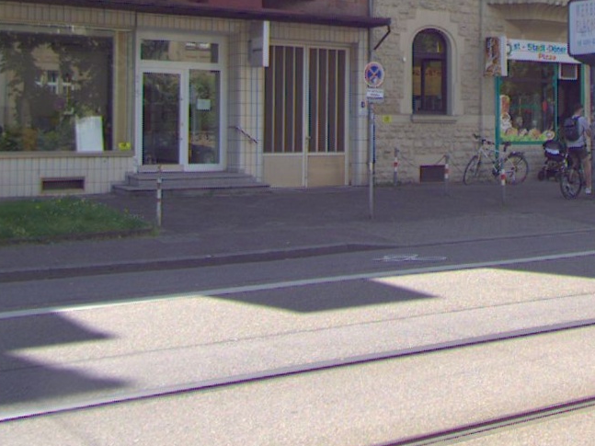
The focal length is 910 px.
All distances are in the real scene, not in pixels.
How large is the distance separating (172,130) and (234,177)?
1.83m

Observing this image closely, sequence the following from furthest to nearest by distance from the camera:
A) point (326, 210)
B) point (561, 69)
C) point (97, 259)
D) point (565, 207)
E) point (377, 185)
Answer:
point (561, 69) > point (377, 185) > point (565, 207) > point (326, 210) > point (97, 259)

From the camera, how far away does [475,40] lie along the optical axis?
2196cm

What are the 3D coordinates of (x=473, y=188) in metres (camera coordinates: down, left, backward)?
(-0.67, -3.68, -18.77)

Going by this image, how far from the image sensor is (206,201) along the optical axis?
1607 cm

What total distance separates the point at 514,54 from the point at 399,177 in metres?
7.57

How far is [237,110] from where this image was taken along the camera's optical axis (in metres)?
19.2

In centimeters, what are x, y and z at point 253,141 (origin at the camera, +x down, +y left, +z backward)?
(-168, 92, -1937)

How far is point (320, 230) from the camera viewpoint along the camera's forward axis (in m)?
13.2

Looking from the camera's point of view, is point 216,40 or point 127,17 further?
point 216,40

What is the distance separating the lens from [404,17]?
2097 cm

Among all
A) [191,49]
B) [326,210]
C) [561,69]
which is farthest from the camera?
[561,69]

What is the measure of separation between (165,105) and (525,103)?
9228 mm

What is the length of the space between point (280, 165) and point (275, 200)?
3.84 metres

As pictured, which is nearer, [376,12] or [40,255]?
[40,255]

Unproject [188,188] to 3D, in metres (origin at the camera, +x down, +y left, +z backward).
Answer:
(-0.66, 2.08, -17.89)

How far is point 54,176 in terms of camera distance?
17520 mm

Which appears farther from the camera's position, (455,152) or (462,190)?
(455,152)

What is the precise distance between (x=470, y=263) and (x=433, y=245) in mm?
2004

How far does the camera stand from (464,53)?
21926 mm

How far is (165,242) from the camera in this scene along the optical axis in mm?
11971

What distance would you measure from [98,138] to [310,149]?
487 centimetres

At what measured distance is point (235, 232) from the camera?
42.0 feet
